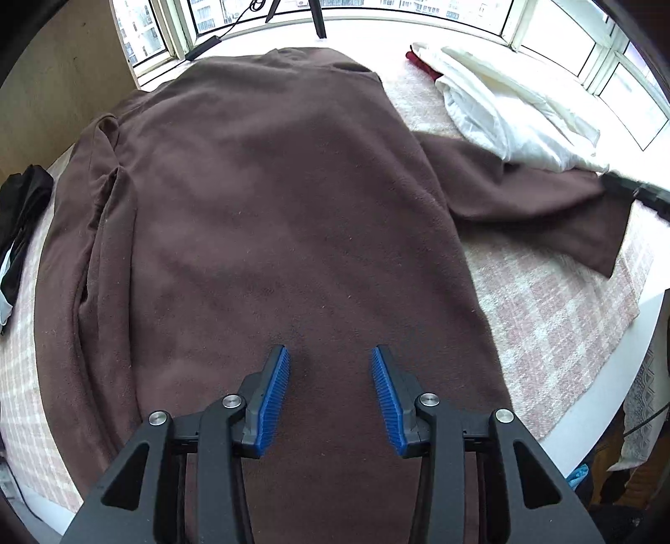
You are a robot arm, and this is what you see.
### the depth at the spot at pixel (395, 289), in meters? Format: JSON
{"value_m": 0.130}

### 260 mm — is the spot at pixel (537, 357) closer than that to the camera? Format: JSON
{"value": true}

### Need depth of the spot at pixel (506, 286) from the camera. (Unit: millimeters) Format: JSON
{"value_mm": 137}

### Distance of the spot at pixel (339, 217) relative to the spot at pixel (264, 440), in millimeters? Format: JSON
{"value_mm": 117}

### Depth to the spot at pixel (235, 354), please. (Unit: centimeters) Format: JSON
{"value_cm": 12.3}

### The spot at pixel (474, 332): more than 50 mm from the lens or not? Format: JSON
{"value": true}

